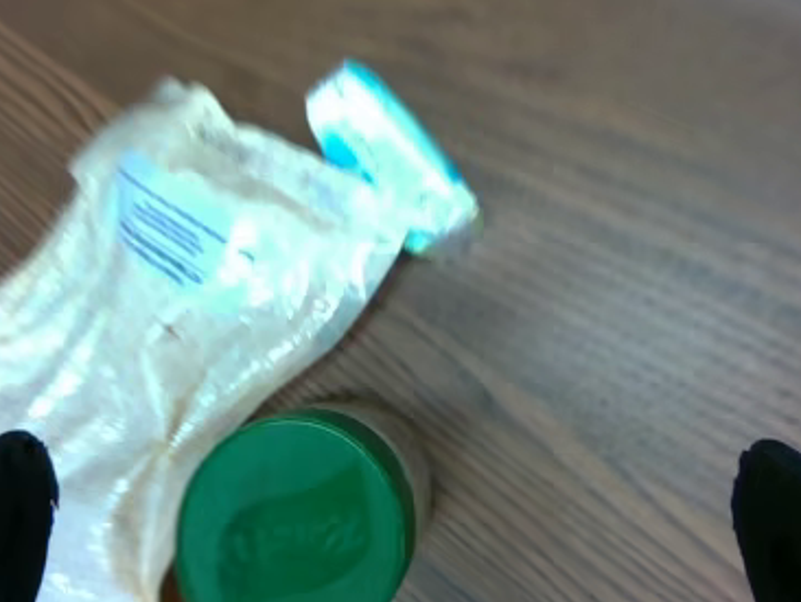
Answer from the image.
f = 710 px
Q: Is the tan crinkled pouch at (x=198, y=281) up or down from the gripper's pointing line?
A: Down.
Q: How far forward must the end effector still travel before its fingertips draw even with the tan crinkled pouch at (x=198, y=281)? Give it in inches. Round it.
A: 6 in.
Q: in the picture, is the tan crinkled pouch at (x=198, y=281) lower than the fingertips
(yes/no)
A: No.
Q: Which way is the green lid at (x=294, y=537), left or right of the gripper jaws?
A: Left.
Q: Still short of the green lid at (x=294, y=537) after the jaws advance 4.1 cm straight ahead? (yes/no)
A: Yes.
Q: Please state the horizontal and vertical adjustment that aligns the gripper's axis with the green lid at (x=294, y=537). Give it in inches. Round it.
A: Left by 1 in / down by 4 in.
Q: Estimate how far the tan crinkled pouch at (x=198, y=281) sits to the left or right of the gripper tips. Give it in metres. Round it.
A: Left by 0.08 m.
